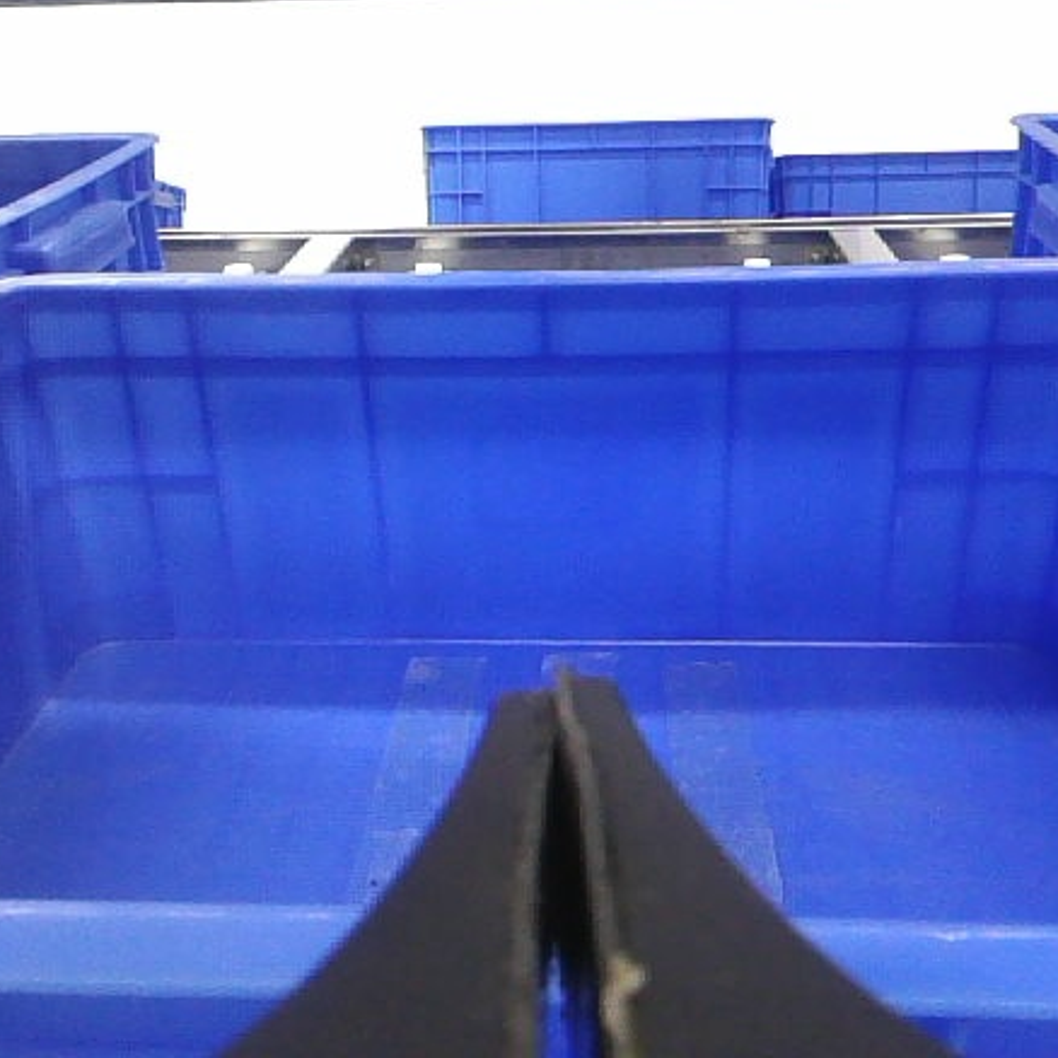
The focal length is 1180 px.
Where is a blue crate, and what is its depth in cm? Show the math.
Position in the image: (667, 170)
Endpoints: (428, 176), (769, 167)
Span in pixels = sqrt((769 - 428)^2 + (176 - 167)^2) = 341 px
Real span ≈ 38.6 cm
Distance from the camera = focal length * real span / span in pixels = 1180 * 38.6 / 341 = 133.6 cm
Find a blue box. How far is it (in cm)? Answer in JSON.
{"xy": [167, 573], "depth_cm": 48.0}
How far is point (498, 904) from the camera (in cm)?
7.7
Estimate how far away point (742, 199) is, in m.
1.348
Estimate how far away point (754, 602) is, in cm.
46.9
